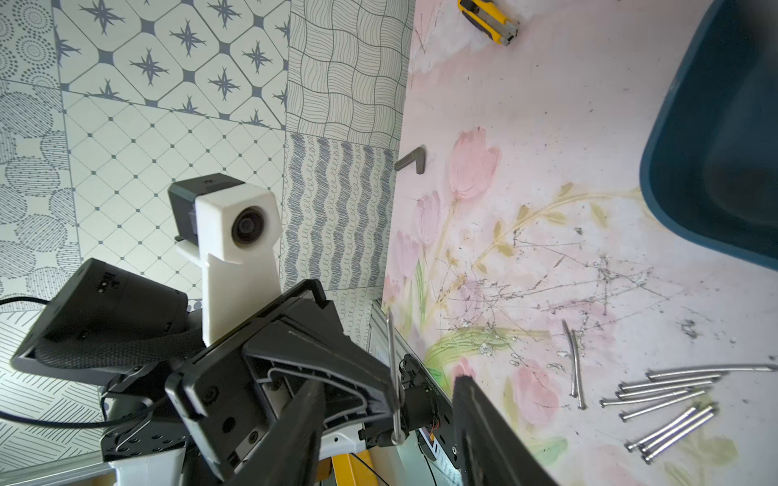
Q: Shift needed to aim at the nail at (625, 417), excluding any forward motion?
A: Move the gripper 221 millimeters to the right and 164 millimeters down.
